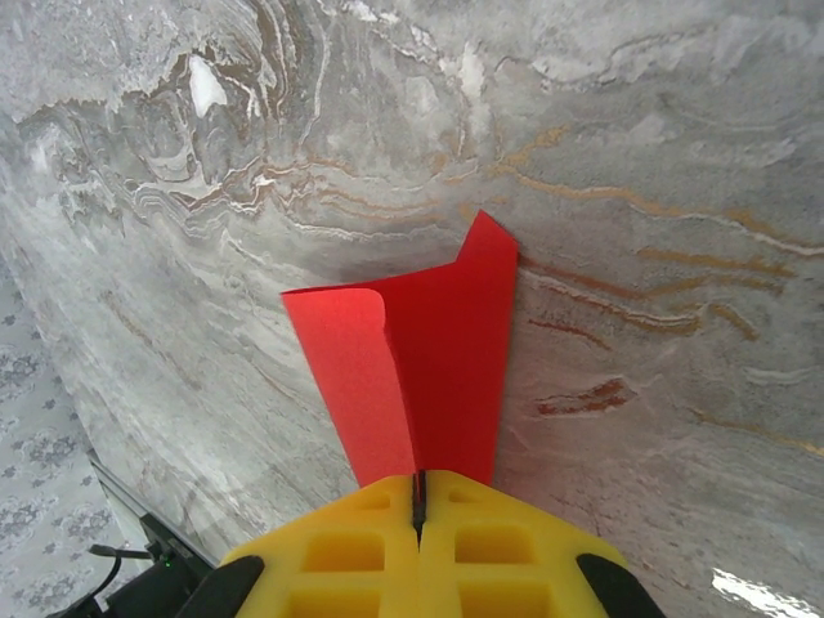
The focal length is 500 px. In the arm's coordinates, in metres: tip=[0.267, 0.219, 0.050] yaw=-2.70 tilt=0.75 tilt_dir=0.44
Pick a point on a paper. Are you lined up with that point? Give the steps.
Paper: pixel (438, 348)
Spot straight below the gripper: (530, 404)
Offset right in the image ≈ -0.013 m
Offset up in the image ≈ 0.018 m
Image right, in the arm's axes = (cos(yaw), sin(yaw)) = (cos(-2.70), sin(-2.70)) = (-0.904, -0.427)
Image up, in the arm's axes = (-sin(yaw), cos(yaw)) = (0.427, -0.904)
Move = offset right × image right + offset up × image up = -0.013 × (-0.904, -0.427) + 0.018 × (0.427, -0.904) = (0.019, -0.011) m
Target = tip + move = (0.267, 0.219) + (0.019, -0.011) = (0.286, 0.208) m
Distance to move = √(0.019² + (-0.011)²) = 0.022 m
Lined up (within 0.02 m)? 0.022 ≥ 0.02, so no
